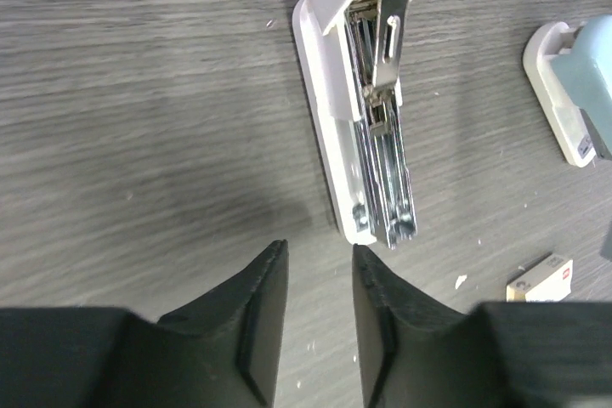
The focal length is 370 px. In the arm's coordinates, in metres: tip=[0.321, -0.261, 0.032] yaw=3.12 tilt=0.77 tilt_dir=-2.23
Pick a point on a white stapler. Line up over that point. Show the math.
White stapler: pixel (348, 30)
Going straight down, the gripper lands at: (300, 237)
Error right in the picture ≈ 0.002 m
Error up in the picture ≈ 0.080 m
Picture right, in the arm's axes = (cos(yaw), sin(yaw)) = (cos(3.12), sin(3.12)) = (-1.000, 0.022)
Picture up, in the arm's axes = (-sin(yaw), cos(yaw)) = (-0.022, -1.000)
Move = error right × picture right + error up × picture up = 0.002 × (-1.000, 0.022) + 0.080 × (-0.022, -1.000) = (-0.004, -0.080) m
Goal = tip + move = (0.321, -0.261) + (-0.004, -0.080) = (0.317, -0.341) m
Length of the move = √((-0.004)² + (-0.080)²) = 0.080 m
Lined up already (within 0.02 m)? 0.080 ≥ 0.02, so no
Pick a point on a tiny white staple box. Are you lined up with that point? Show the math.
Tiny white staple box: pixel (541, 285)
Going straight down, the gripper lands at: (300, 237)
Error right in the picture ≈ 0.178 m
Error up in the picture ≈ -0.064 m
Picture right, in the arm's axes = (cos(yaw), sin(yaw)) = (cos(3.12), sin(3.12)) = (-1.000, 0.022)
Picture up, in the arm's axes = (-sin(yaw), cos(yaw)) = (-0.022, -1.000)
Move = error right × picture right + error up × picture up = 0.178 × (-1.000, 0.022) + (-0.064) × (-0.022, -1.000) = (-0.177, 0.068) m
Goal = tip + move = (0.321, -0.261) + (-0.177, 0.068) = (0.144, -0.193) m
Length of the move = √((-0.177)² + 0.068²) = 0.190 m
Lined up (within 0.02 m)? 0.190 ≥ 0.02, so no
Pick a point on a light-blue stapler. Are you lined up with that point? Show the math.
Light-blue stapler: pixel (591, 81)
Going straight down, the gripper lands at: (300, 237)
Error right in the picture ≈ 0.139 m
Error up in the picture ≈ 0.068 m
Picture right, in the arm's axes = (cos(yaw), sin(yaw)) = (cos(3.12), sin(3.12)) = (-1.000, 0.022)
Picture up, in the arm's axes = (-sin(yaw), cos(yaw)) = (-0.022, -1.000)
Move = error right × picture right + error up × picture up = 0.139 × (-1.000, 0.022) + 0.068 × (-0.022, -1.000) = (-0.140, -0.065) m
Goal = tip + move = (0.321, -0.261) + (-0.140, -0.065) = (0.181, -0.326) m
Length of the move = √((-0.140)² + (-0.065)²) = 0.154 m
Lined up (within 0.02 m)? 0.154 ≥ 0.02, so no
